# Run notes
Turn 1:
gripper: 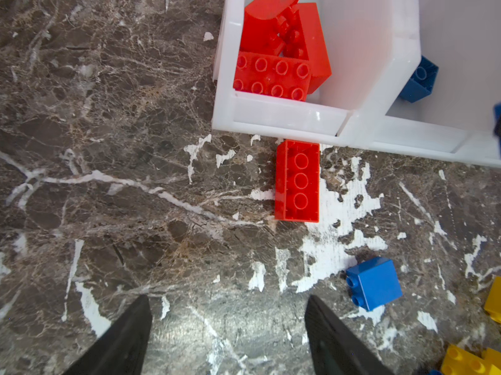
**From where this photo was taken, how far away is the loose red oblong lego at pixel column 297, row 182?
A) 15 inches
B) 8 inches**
B

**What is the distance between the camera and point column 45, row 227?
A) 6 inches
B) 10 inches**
A

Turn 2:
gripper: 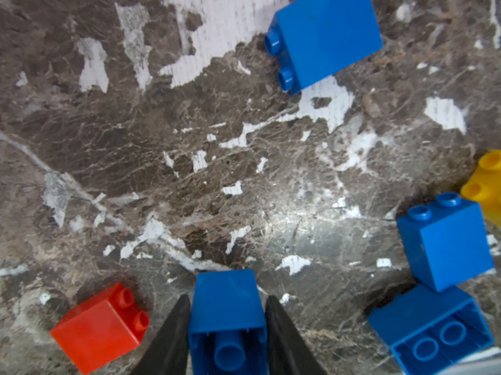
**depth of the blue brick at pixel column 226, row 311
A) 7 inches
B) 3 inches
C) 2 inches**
B

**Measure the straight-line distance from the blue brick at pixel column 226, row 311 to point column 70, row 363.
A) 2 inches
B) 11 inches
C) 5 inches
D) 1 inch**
C

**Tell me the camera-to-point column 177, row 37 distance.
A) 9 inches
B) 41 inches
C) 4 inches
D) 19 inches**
C

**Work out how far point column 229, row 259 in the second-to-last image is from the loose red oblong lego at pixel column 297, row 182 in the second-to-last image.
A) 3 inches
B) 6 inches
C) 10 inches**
A

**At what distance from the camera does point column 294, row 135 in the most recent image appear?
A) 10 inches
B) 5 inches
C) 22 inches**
B

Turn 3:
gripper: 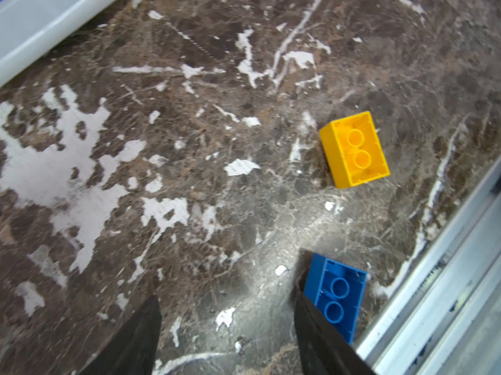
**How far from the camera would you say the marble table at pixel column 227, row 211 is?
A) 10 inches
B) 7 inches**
B

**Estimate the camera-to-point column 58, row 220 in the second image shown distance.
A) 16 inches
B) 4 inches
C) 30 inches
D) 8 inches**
B

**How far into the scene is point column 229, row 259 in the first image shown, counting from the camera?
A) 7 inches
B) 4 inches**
A

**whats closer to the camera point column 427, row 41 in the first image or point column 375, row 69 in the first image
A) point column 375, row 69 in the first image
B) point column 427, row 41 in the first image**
A

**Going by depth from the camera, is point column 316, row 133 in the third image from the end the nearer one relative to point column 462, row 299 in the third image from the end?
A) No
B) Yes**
B

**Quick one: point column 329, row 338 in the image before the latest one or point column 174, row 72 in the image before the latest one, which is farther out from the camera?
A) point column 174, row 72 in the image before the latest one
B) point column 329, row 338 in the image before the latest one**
B

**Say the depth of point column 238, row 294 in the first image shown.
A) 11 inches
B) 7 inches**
B

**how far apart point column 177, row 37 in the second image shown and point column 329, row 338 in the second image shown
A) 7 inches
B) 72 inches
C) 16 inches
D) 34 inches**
A

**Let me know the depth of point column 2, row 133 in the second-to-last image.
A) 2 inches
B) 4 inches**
B

